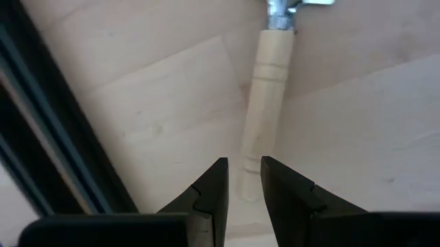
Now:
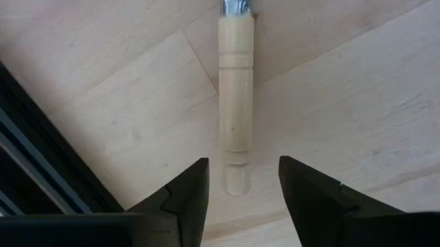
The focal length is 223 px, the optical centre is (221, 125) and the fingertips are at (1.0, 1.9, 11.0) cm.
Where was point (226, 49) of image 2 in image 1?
[264, 60]
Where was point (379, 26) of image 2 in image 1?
[411, 60]
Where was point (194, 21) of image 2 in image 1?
[235, 29]
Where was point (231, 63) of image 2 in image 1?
[266, 74]
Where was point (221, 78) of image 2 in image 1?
[253, 87]
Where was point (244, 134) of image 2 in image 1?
[266, 144]
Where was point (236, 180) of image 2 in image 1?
[251, 186]
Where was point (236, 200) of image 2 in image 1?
[250, 206]
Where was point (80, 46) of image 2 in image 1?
[119, 35]
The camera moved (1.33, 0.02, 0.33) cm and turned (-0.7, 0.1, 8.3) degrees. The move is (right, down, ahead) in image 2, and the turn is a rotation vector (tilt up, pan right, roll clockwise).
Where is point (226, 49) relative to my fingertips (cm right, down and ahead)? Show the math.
In image 1: (264, 60)
Lens distortion: small
With the camera's turn undone = (264, 60) rotated by (0.7, -0.1, -8.3) degrees = (254, 52)
Disparity in x = 254 - 226 = 28 px
Pixels from centre = 254 - 221 = 33 px
Depth = (focal length * move right - pixels from centre * move ahead) / disparity = (223 * 1.33 - 33 * 0.33) / 28 = (296.59 - 10.89) / 28 = 285.7 / 28 = 10.2 cm
Right of the camera = (x - centre x) * depth / focal length = (226 - 221) * 10.2 / 223 = 0.2 cm
Down from the camera = (y - centre y) * depth / focal length = (49 - 125) * 10.2 / 223 = -3.5 cm
Offset = (right, down, depth) - fingertips = (0.2, -3.5, 10.2) - (1.0, 1.9, 11.0) = (-0.8, -5.4, -0.8) cm
Is that point where the fingertips would close? no
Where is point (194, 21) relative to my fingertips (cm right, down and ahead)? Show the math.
In image 1: (235, 29)
Lens distortion: small
With the camera's turn undone = (235, 29) rotated by (0.7, -0.1, -8.3) degrees = (220, 25)
Disparity in x = 220 - 194 = 26 px
Pixels from centre = 220 - 221 = -1 px
Depth = (focal length * move right - pixels from centre * move ahead) / disparity = (223 * 1.33 - (-1) * 0.33) / 26 = (296.59 - (-0.33)) / 26 = 296.92 / 26 = 11.4 cm
Right of the camera = (x - centre x) * depth / focal length = (194 - 221) * 11.4 / 223 = -1.4 cm
Down from the camera = (y - centre y) * depth / focal length = (21 - 125) * 11.4 / 223 = -5.3 cm
Offset = (right, down, depth) - fingertips = (-1.4, -5.3, 11.4) - (1.0, 1.9, 11.0) = (-2.4, -7.2, 0.4) cm
Is that point where the fingertips would close? no
